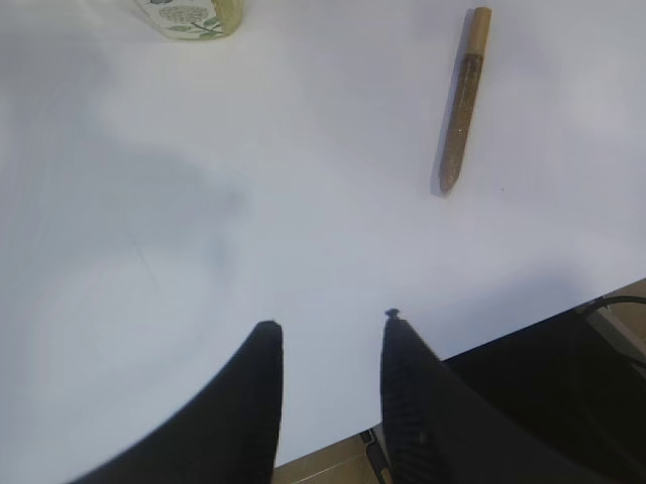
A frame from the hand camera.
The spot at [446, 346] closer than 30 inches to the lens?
yes
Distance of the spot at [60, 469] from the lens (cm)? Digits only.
35.2
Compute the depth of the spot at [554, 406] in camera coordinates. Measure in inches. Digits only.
16.2
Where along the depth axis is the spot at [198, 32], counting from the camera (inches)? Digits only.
12.9
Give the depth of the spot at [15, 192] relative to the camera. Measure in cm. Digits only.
34.4
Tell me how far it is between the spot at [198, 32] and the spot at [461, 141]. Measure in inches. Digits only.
7.4
